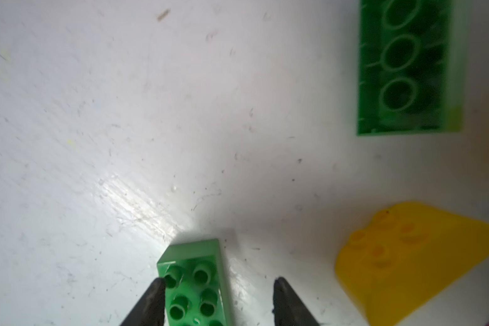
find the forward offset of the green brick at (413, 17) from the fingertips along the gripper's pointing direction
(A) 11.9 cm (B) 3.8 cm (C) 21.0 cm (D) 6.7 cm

(B) 3.8 cm

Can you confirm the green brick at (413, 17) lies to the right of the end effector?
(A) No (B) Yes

(B) Yes

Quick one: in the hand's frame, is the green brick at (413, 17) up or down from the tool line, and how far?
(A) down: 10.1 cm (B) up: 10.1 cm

(B) up: 10.1 cm

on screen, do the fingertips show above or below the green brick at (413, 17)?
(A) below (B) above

(A) below

